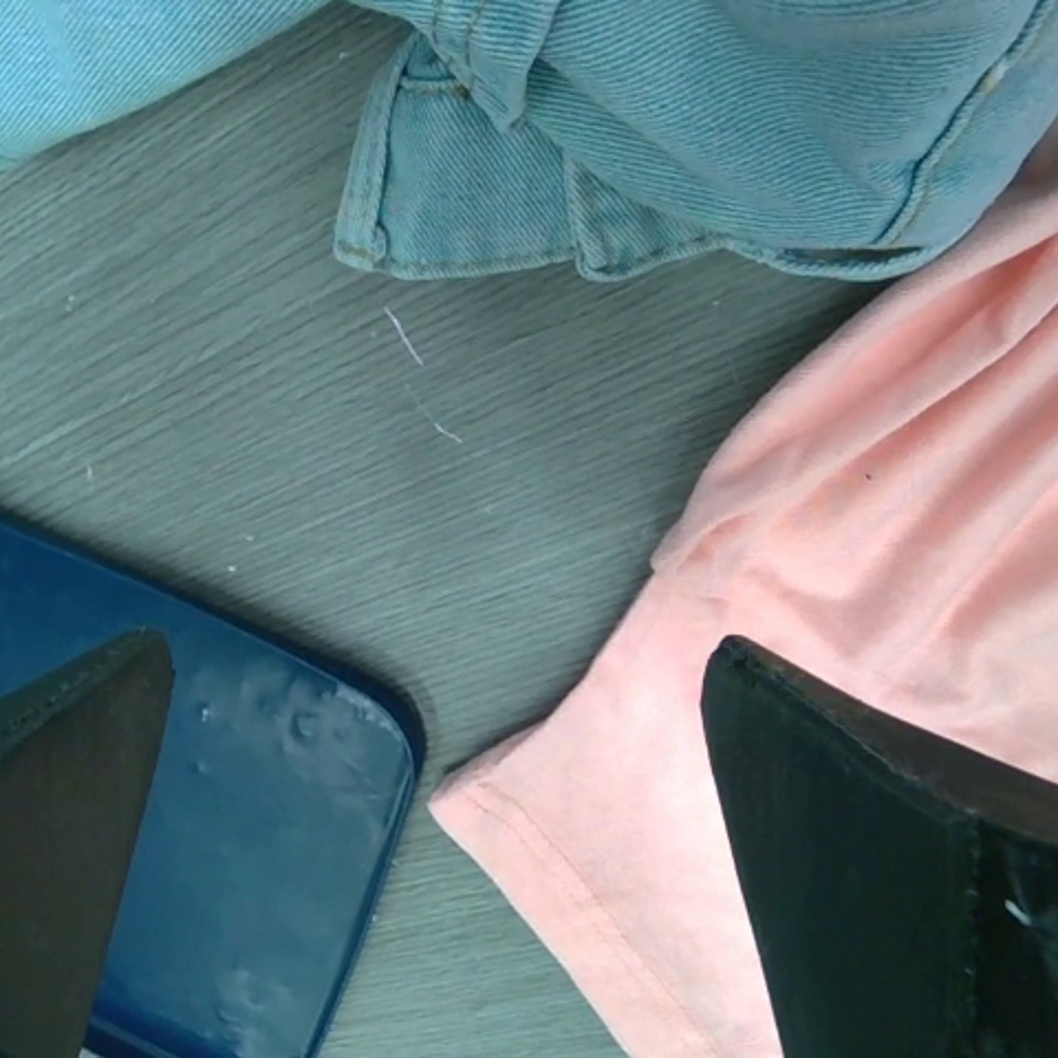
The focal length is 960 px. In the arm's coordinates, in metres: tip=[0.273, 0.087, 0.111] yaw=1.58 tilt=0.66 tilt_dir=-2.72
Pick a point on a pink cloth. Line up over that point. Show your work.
Pink cloth: at (1039, 516)
Where the gripper would land: (553, 507)
Offset right in the image: about 0.108 m
Offset up in the image: about 0.008 m
Image right, in the arm's axes = (cos(yaw), sin(yaw)) = (cos(1.58), sin(1.58)) = (-0.009, 1.000)
Image up, in the arm's axes = (-sin(yaw), cos(yaw)) = (-1.000, -0.009)
Move = offset right * image right + offset up * image up = 0.108 * (-0.009, 1.000) + 0.008 * (-1.000, -0.009) = (-0.009, 0.108) m
New position = tip + move = (0.273, 0.087) + (-0.009, 0.108) = (0.264, 0.195) m
Length of the move = sqrt((-0.009)^2 + 0.108^2) = 0.108 m
Already lined up (within 0.02 m)? 0.108 >= 0.02, so no
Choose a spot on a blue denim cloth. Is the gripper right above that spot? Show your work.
Blue denim cloth: at (618, 137)
Where the gripper would land: (553, 507)
Offset right in the image: about 0.019 m
Offset up in the image: about 0.082 m
Image right, in the arm's axes = (cos(yaw), sin(yaw)) = (cos(1.58), sin(1.58)) = (-0.009, 1.000)
Image up, in the arm's axes = (-sin(yaw), cos(yaw)) = (-1.000, -0.009)
Move = offset right * image right + offset up * image up = 0.019 * (-0.009, 1.000) + 0.082 * (-1.000, -0.009) = (-0.082, 0.018) m
New position = tip + move = (0.273, 0.087) + (-0.082, 0.018) = (0.191, 0.105) m
Length of the move = sqrt((-0.082)^2 + 0.018^2) = 0.084 m
Lined up (within 0.02 m)? 0.084 >= 0.02, so no
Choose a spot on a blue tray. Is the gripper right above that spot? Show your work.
Blue tray: at (285, 772)
Where the gripper would land: (553, 507)
Offset right in the image: about -0.079 m
Offset up in the image: about -0.088 m
Image right, in the arm's axes = (cos(yaw), sin(yaw)) = (cos(1.58), sin(1.58)) = (-0.009, 1.000)
Image up, in the arm's axes = (-sin(yaw), cos(yaw)) = (-1.000, -0.009)
Move = offset right * image right + offset up * image up = -0.079 * (-0.009, 1.000) + (-0.088) * (-1.000, -0.009) = (0.089, -0.078) m
New position = tip + move = (0.273, 0.087) + (0.089, -0.078) = (0.362, 0.009) m
Length of the move = sqrt(0.089^2 + (-0.078)^2) = 0.118 m
Lined up (within 0.02 m)? 0.118 >= 0.02, so no
